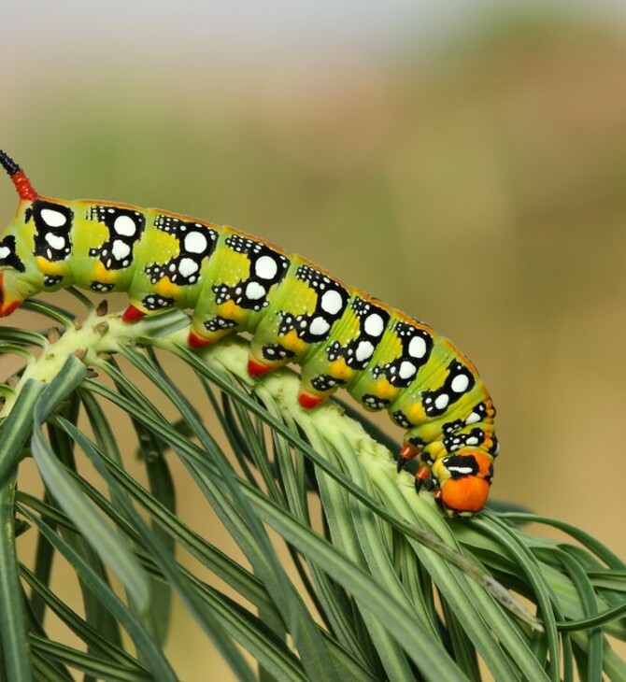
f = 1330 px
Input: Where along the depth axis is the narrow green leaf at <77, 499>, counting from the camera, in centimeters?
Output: 15.1
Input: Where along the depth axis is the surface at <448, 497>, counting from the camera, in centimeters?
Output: 19.6
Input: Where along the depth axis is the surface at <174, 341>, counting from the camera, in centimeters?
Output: 20.1
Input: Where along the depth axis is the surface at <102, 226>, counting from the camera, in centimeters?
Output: 21.5
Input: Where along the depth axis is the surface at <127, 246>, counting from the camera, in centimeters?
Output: 21.7
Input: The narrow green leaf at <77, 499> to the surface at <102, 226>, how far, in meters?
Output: 0.074
